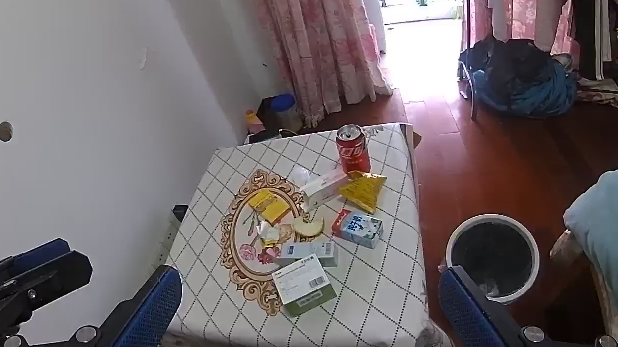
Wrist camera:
Operator: How much does the milk carton at (359, 228) measure along its longest side? (Unit: inches) Digits only.
Robot: 3
Operator: Set the gripper width for the milk carton at (359, 228): how wide is it? (Unit: inches) Digits only.
Robot: 2
